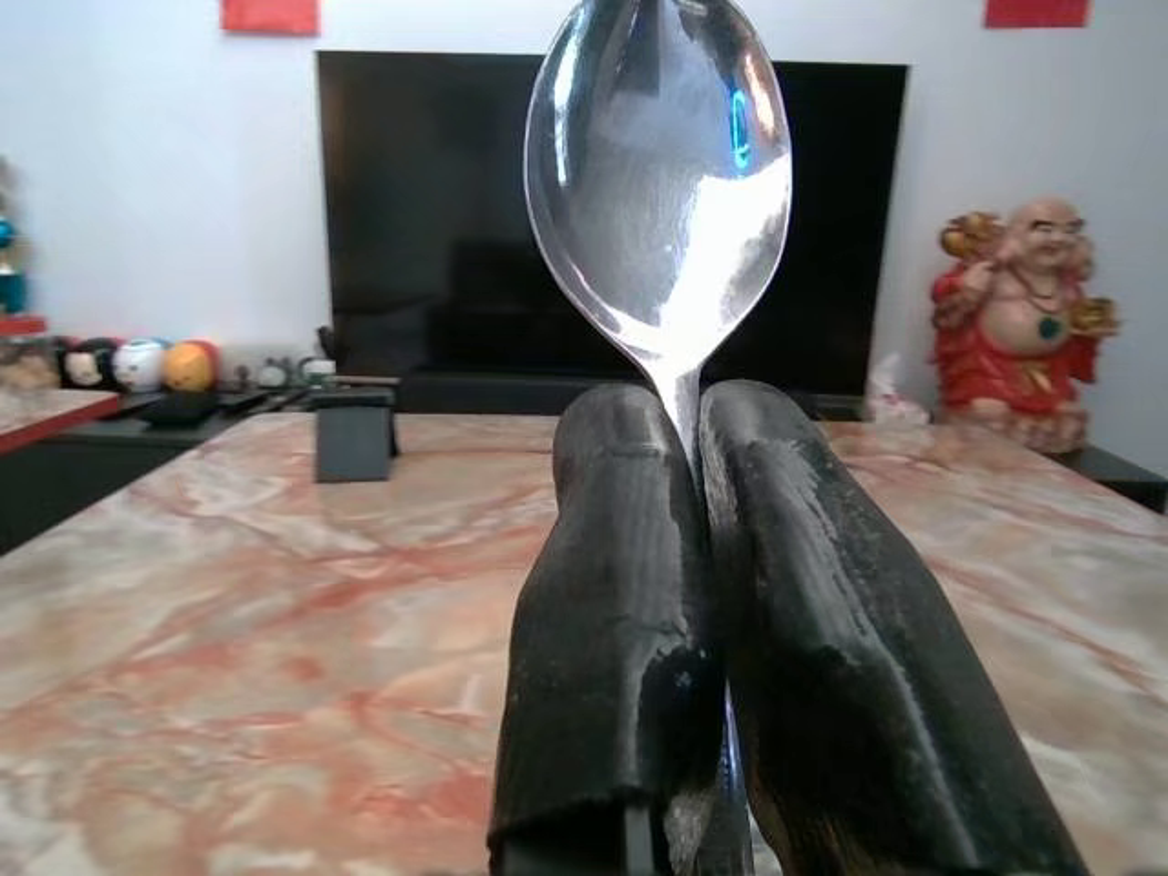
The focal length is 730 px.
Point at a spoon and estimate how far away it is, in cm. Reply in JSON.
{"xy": [659, 141], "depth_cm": 10.9}
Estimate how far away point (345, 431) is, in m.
0.65
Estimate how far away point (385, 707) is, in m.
0.35
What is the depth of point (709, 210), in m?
0.11
